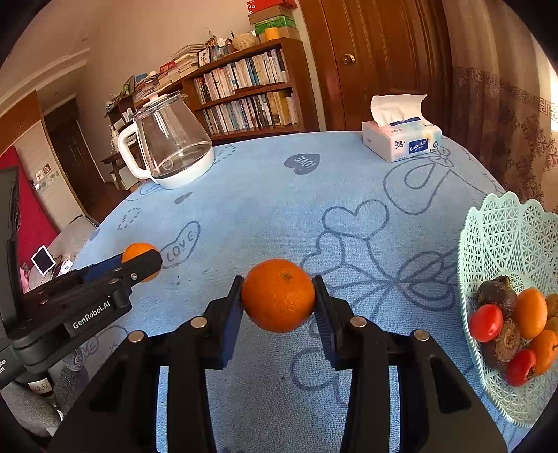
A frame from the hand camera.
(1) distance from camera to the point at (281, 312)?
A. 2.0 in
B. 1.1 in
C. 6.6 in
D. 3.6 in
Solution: D
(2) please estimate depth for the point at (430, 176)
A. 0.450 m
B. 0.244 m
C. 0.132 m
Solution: B
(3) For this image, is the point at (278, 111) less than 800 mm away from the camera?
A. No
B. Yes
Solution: A
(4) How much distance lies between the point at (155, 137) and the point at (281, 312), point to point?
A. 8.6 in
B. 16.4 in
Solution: B
